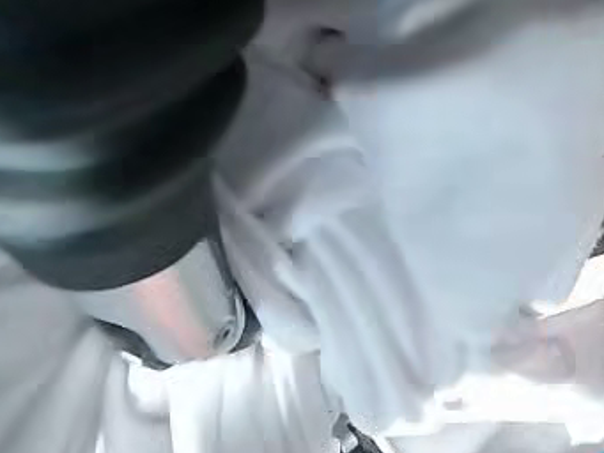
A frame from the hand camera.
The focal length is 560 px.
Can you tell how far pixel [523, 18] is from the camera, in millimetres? 84
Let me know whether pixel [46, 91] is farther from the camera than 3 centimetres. yes
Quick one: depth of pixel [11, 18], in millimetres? 50
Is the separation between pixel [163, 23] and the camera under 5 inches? yes
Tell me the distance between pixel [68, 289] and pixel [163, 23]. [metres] 0.044
